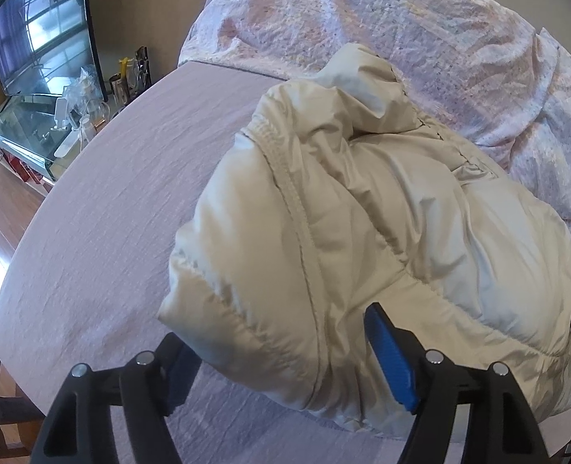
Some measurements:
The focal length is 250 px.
Query: In three-dimensional space, how far apart are the lilac bed sheet near x=100, y=207 and the spot at x=207, y=451 in inches?
Result: 8.4
Query: what is distance of the lilac bed sheet near x=100, y=207 to the camera
Give it in inches.
Result: 7.1
Query: I need the actual distance from the spot at x=150, y=328 to the spot at x=117, y=230, not the on-screen one. Give it in inches.
Result: 3.4
